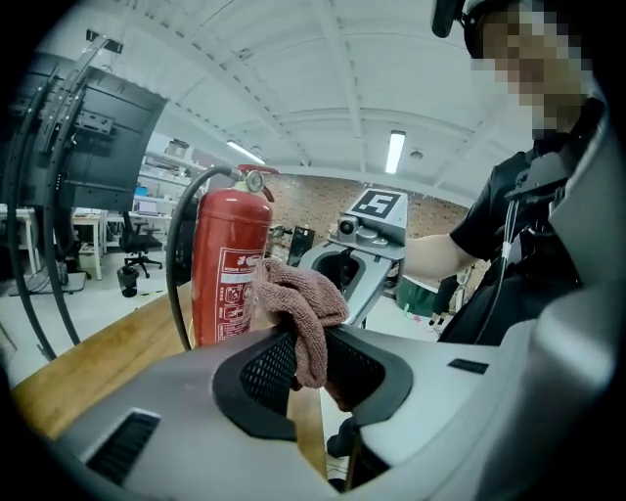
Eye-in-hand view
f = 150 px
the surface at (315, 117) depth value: 202.6 cm.
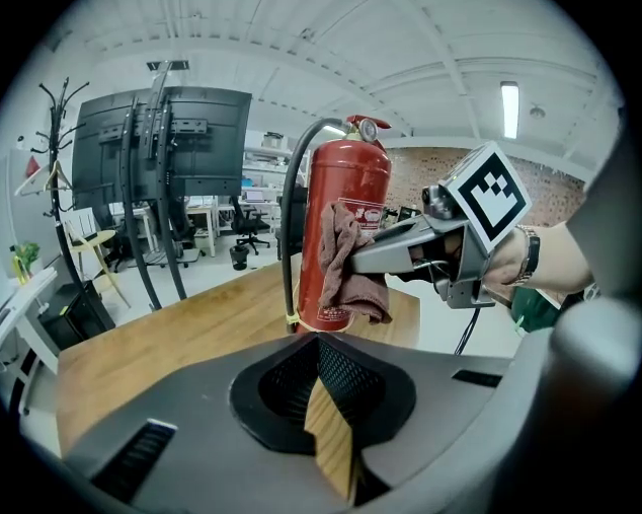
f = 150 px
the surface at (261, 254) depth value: 229.8 cm.
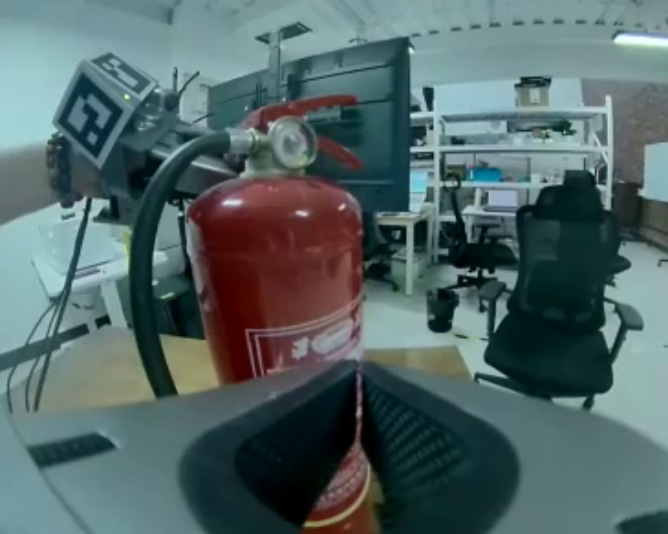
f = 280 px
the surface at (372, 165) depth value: 100.1 cm.
